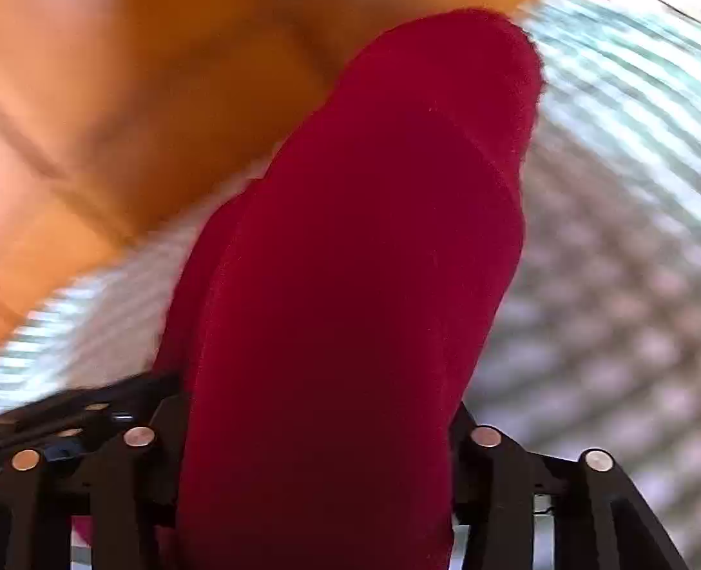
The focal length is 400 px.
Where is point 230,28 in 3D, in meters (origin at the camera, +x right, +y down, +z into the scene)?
(-0.127, -0.281, 0.356)

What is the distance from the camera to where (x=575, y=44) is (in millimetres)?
292

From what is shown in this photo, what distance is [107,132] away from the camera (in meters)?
0.41

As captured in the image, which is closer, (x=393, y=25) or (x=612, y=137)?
(x=612, y=137)

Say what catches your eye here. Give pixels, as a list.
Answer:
- checked bed cover [668,220]

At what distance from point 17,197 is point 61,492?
2.013ft

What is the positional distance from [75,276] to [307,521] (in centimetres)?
68.2

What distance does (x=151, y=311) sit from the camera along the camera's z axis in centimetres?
36.8

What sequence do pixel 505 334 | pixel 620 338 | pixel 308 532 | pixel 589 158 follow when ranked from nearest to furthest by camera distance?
1. pixel 308 532
2. pixel 620 338
3. pixel 505 334
4. pixel 589 158

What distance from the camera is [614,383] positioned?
0.14 meters

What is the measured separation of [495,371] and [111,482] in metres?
0.17

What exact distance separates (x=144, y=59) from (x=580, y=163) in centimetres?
44.9

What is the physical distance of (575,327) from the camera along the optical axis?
0.17 meters

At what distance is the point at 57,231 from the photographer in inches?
19.69

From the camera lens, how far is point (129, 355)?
0.34m

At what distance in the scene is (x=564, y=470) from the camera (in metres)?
0.08

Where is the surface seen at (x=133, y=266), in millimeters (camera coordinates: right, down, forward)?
(-288, -22, 474)

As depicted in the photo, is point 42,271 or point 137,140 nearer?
point 137,140
